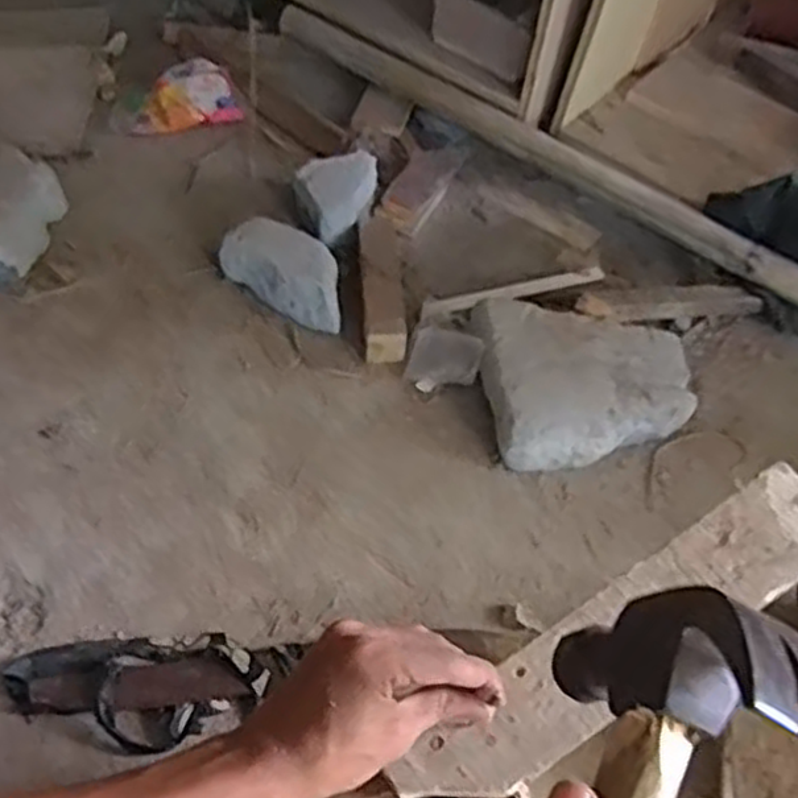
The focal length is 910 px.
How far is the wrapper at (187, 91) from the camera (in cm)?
120.4
